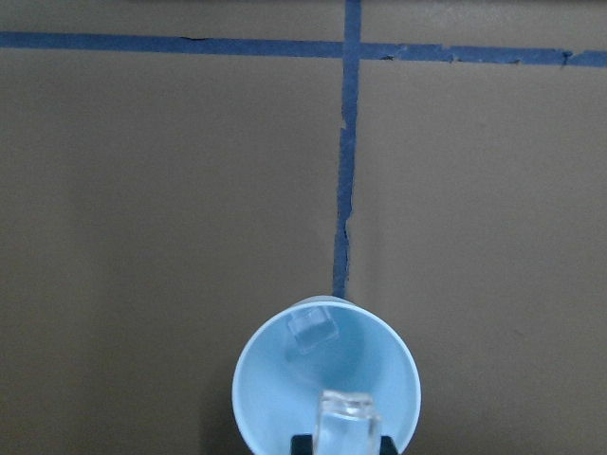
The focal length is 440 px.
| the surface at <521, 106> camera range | 0.258 m |
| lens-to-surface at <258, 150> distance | 0.262 m |
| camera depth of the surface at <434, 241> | 0.259 m |
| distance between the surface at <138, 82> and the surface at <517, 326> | 0.268 m |
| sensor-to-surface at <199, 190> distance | 0.263 m |
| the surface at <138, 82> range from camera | 0.264 m |
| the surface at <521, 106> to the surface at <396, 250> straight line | 0.112 m |
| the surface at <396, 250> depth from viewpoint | 0.260 m |
